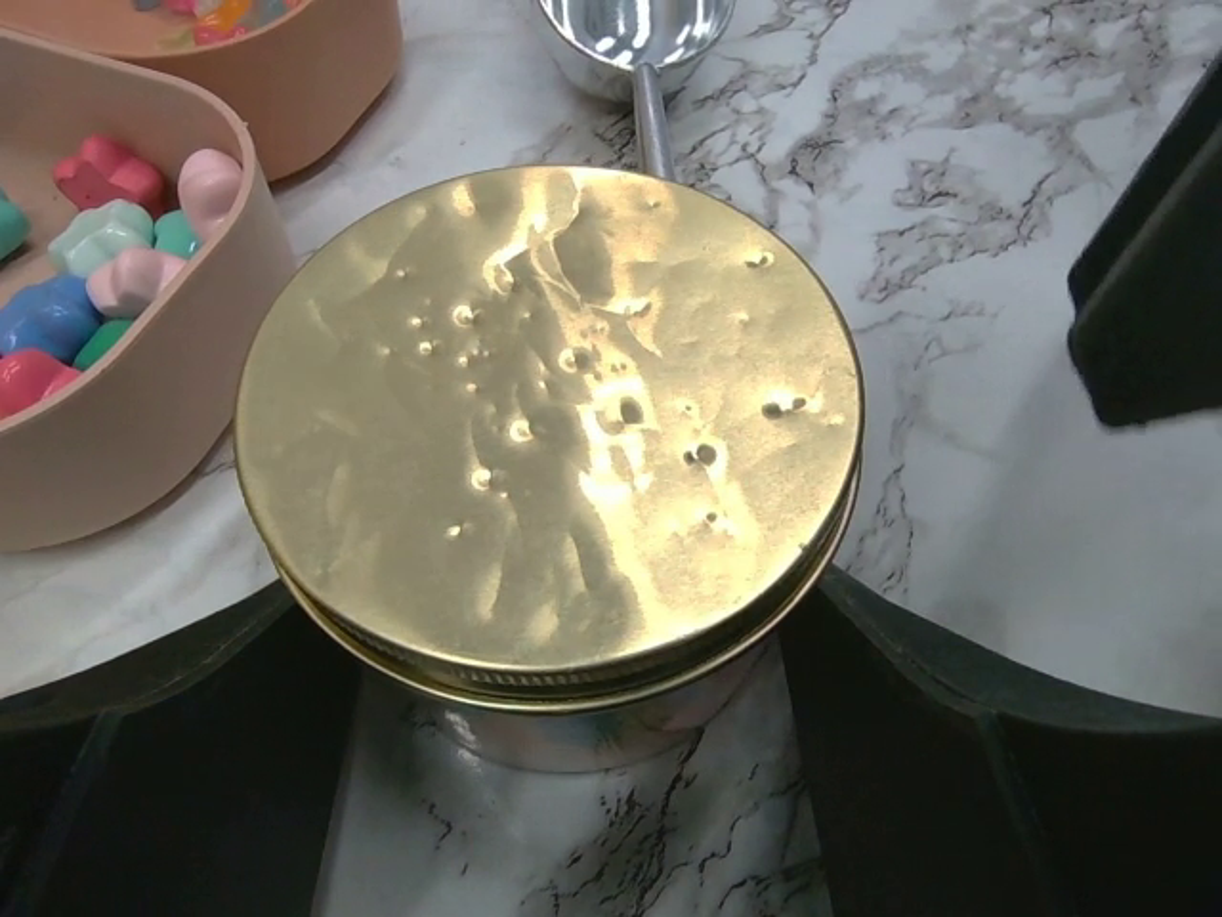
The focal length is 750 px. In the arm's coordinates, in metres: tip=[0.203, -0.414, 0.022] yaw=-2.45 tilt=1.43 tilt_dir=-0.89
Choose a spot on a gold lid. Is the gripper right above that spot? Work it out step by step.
Gold lid: pixel (548, 405)
Spot straight below the gripper: (584, 562)
Gap right in the picture ≈ -0.007 m
Gap up in the picture ≈ -0.006 m (as if seen from straight overhead; perspective puts the point's pixel above the landing spot)
Picture right, in the arm's axes = (cos(yaw), sin(yaw)) = (cos(-2.45), sin(-2.45)) = (-0.770, -0.638)
Picture up, in the arm's axes = (-sin(yaw), cos(yaw)) = (0.638, -0.770)
Move = gap right * picture right + gap up * picture up = -0.007 * (-0.770, -0.638) + (-0.006) * (0.638, -0.770) = (0.002, 0.009) m
New position = tip + move = (0.203, -0.414) + (0.002, 0.009) = (0.205, -0.405) m
Distance to move = sqrt(0.002^2 + 0.009^2) = 0.009 m
Lined up (within 0.02 m)? 0.009 < 0.02, so yes
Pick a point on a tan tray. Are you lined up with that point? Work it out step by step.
Tan tray: pixel (100, 449)
Spot straight below the gripper: (584, 562)
Gap right in the picture ≈ -0.086 m
Gap up in the picture ≈ 0.009 m
Picture right, in the arm's axes = (cos(yaw), sin(yaw)) = (cos(-2.45), sin(-2.45)) = (-0.770, -0.638)
Picture up, in the arm's axes = (-sin(yaw), cos(yaw)) = (0.638, -0.770)
Move = gap right * picture right + gap up * picture up = -0.086 * (-0.770, -0.638) + 0.009 * (0.638, -0.770) = (0.072, 0.048) m
New position = tip + move = (0.203, -0.414) + (0.072, 0.048) = (0.275, -0.366) m
Distance to move = sqrt(0.072^2 + 0.048^2) = 0.087 m
Lined up (within 0.02 m)? 0.087 >= 0.02, so no
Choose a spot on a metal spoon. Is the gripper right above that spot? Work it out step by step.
Metal spoon: pixel (621, 48)
Spot straight below the gripper: (584, 562)
Gap right in the picture ≈ 0.007 m
Gap up in the picture ≈ 0.158 m
Picture right, in the arm's axes = (cos(yaw), sin(yaw)) = (cos(-2.45), sin(-2.45)) = (-0.770, -0.638)
Picture up, in the arm's axes = (-sin(yaw), cos(yaw)) = (0.638, -0.770)
Move = gap right * picture right + gap up * picture up = 0.007 * (-0.770, -0.638) + 0.158 * (0.638, -0.770) = (0.095, -0.126) m
New position = tip + move = (0.203, -0.414) + (0.095, -0.126) = (0.298, -0.540) m
Distance to move = sqrt(0.095^2 + (-0.126)^2) = 0.158 m
Lined up (within 0.02 m)? 0.158 >= 0.02, so no
